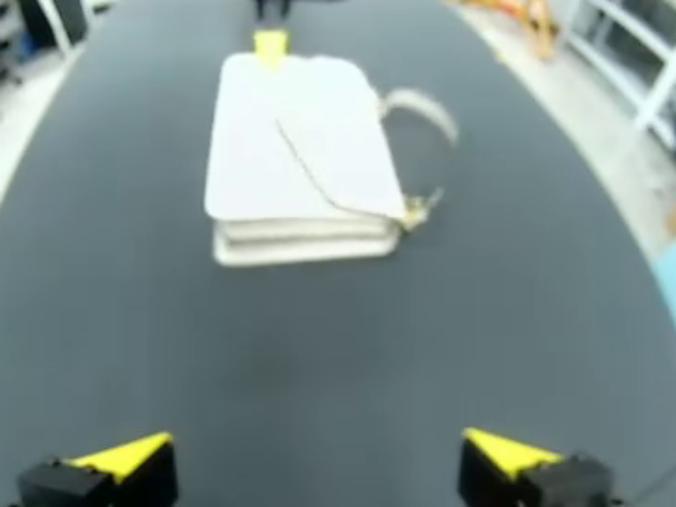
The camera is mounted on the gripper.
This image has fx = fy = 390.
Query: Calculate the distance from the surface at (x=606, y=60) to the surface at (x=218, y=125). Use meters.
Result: Approximately 3.782 meters.
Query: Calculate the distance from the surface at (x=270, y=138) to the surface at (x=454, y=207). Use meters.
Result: Approximately 0.173 meters.
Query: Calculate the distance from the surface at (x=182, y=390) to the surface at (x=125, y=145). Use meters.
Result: Approximately 0.260 meters.
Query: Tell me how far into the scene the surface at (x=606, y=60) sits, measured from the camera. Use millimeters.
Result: Approximately 2610 millimeters.
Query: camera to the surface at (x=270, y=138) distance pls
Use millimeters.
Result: Approximately 281 millimeters.
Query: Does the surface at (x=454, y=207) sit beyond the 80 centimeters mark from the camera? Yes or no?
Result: No.
